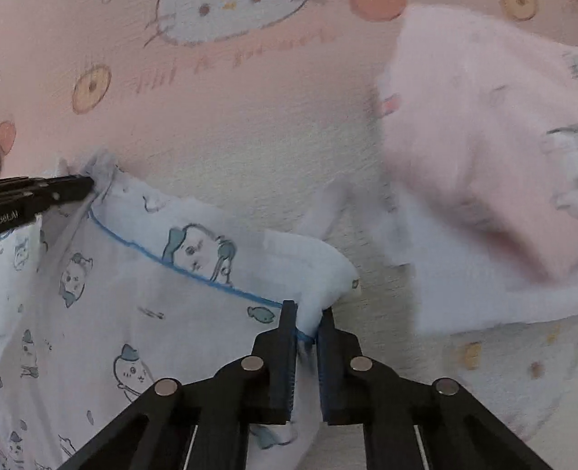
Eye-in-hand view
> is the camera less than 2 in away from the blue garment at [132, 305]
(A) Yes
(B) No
B
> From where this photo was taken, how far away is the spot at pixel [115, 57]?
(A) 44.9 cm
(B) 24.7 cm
B
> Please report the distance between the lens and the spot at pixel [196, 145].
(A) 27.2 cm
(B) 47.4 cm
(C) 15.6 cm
C
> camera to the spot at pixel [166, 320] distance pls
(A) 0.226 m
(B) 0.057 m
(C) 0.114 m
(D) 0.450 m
C
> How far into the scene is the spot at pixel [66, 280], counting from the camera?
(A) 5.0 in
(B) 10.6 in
A
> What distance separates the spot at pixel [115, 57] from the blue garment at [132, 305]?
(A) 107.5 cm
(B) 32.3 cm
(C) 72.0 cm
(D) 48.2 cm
B
